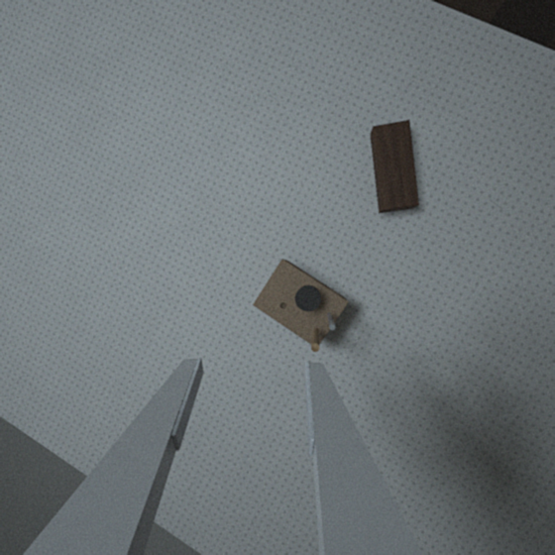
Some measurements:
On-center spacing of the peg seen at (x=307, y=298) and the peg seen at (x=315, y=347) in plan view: 34 mm
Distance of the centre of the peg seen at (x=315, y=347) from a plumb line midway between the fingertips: 33 mm
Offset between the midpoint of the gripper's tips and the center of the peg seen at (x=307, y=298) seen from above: 13 mm
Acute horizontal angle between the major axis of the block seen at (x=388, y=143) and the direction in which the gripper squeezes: 82°
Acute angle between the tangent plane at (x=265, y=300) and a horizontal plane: 0°
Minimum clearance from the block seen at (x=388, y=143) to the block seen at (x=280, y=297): 97 mm
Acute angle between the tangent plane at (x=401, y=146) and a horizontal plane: 0°
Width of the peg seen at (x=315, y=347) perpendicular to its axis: 7 mm
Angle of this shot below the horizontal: 82°
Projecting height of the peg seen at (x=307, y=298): 15 mm
